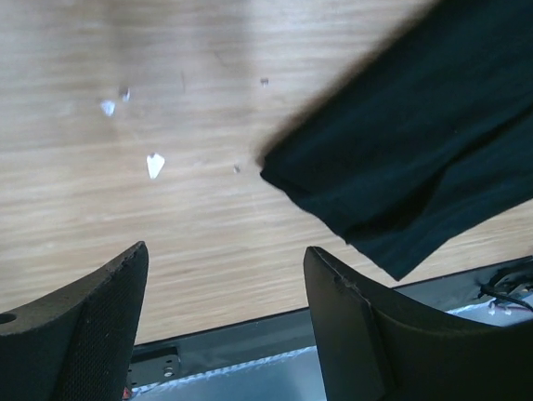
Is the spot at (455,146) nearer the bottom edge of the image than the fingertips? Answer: no
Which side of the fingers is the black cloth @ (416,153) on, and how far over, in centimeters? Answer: right by 12.1
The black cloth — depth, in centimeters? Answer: 23.6
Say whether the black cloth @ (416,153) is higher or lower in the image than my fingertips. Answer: higher
